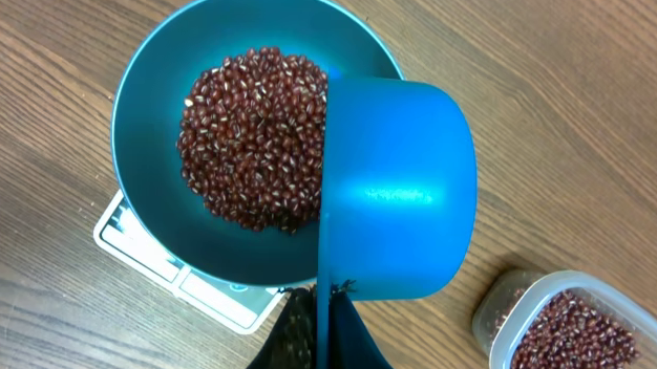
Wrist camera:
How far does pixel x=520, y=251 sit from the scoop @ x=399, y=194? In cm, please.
28.3

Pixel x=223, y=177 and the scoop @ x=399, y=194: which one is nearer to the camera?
scoop @ x=399, y=194

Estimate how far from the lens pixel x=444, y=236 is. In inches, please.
4.0

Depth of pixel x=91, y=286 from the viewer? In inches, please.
11.0

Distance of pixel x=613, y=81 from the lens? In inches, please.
12.5

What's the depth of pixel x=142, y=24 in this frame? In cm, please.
26.6

